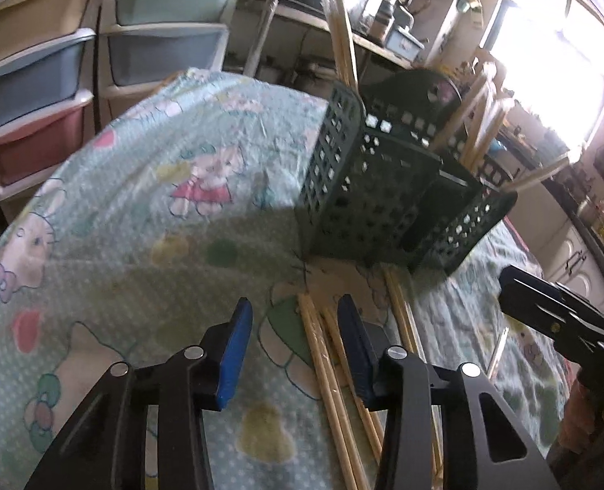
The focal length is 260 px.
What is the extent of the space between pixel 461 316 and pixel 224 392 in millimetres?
223

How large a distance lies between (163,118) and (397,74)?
27.5 cm

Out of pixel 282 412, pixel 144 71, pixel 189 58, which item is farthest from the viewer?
pixel 189 58

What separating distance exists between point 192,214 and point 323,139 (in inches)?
4.41

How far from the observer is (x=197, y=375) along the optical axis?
2.63 inches

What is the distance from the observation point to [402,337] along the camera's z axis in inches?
6.64

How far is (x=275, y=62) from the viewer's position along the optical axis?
84.9 cm

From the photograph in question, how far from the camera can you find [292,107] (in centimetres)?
41.3

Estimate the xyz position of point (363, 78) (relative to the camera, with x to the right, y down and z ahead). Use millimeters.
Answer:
(415, -1094, 1401)

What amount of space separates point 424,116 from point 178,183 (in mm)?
219

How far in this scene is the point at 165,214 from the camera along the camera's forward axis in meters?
0.172

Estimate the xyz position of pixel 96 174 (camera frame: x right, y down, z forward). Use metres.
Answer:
(-0.187, -0.065, 0.172)

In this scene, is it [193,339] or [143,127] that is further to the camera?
[143,127]

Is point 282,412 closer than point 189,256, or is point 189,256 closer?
point 282,412

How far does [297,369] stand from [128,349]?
0.310 ft

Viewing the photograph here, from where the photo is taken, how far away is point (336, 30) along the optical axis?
0.133 meters

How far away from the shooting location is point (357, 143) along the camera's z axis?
0.126 m

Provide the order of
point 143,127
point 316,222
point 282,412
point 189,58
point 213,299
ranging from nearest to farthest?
point 282,412 < point 213,299 < point 316,222 < point 143,127 < point 189,58

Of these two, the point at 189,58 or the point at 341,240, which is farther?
the point at 189,58

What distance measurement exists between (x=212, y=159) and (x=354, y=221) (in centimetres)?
15.6

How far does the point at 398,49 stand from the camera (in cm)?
96.9

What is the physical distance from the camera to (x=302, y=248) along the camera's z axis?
7.57 inches

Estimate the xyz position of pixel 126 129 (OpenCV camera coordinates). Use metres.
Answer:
(-0.199, -0.134, 0.220)
